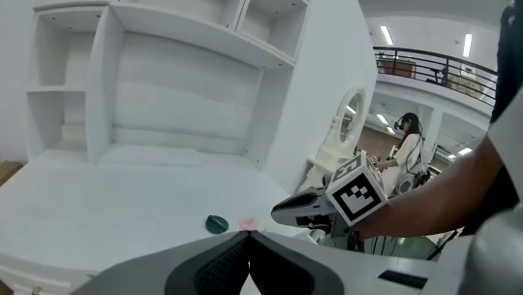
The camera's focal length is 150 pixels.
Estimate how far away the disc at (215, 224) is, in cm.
33.6
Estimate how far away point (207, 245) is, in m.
0.075
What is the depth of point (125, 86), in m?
0.491
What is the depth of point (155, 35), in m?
0.454
